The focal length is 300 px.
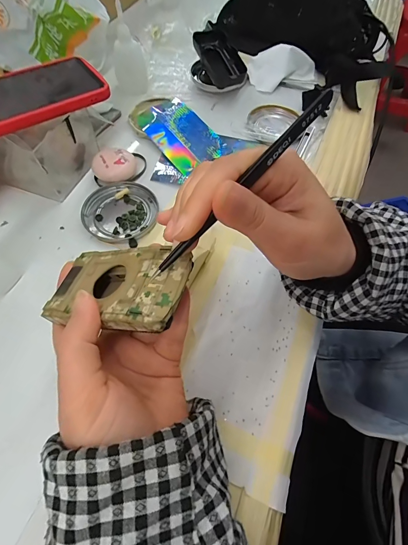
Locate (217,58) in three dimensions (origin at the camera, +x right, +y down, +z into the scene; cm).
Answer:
(2.0, -32.9, 44.9)

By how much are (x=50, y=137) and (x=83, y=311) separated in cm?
22.4

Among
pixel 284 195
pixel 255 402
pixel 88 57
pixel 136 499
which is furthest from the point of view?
pixel 88 57

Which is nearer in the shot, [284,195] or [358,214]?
[284,195]

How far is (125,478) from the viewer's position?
0.138 m

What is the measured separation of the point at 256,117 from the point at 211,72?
0.317 feet

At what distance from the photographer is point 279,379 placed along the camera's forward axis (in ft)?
0.847

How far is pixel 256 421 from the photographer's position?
0.801ft

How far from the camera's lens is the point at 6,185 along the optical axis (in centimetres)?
35.6

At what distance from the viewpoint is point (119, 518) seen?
13.5 centimetres

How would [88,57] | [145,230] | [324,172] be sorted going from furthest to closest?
[88,57] > [324,172] > [145,230]

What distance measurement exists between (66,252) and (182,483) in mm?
246

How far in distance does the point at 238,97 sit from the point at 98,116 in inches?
8.69

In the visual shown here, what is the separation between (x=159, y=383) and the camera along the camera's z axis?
0.197 meters

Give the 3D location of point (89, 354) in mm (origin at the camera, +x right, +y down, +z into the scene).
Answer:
(-57, 40, 158)

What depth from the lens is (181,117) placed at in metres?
0.402

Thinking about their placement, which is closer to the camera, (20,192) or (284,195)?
(284,195)

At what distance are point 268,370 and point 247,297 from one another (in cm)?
6.8

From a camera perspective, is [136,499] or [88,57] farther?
[88,57]

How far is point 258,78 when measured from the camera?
459 millimetres

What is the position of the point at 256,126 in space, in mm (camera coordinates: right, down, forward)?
(72, -200, 401)

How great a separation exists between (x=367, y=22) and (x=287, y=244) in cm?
52.7

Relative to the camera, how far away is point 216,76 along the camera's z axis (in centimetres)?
42.1
